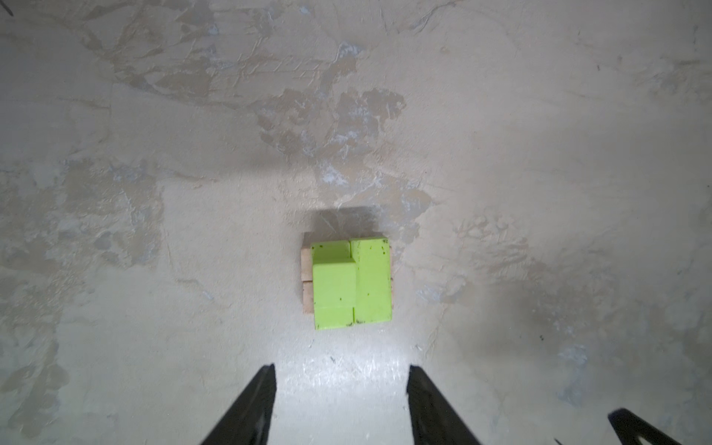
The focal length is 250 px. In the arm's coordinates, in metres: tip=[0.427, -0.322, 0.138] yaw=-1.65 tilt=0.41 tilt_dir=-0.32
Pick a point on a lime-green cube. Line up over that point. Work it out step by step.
Lime-green cube: pixel (334, 283)
Going straight down, the gripper lands at: (327, 286)
Offset right in the picture ≈ 0.005 m
Offset up in the picture ≈ 0.002 m
Picture right, in the arm's axes = (cos(yaw), sin(yaw)) = (cos(-1.65), sin(-1.65)) = (-0.079, -0.997)
Picture up, in the arm's axes = (-sin(yaw), cos(yaw)) = (0.997, -0.079)
Move = offset right * picture right + offset up * picture up = 0.005 * (-0.079, -0.997) + 0.002 * (0.997, -0.079) = (0.002, -0.005) m
Goal = tip + move = (0.427, -0.322) + (0.002, -0.005) = (0.429, -0.327) m
Distance to move = sqrt(0.002^2 + (-0.005)^2) = 0.005 m
Lined up before moving (within 0.02 m)? 0.005 < 0.02, so yes
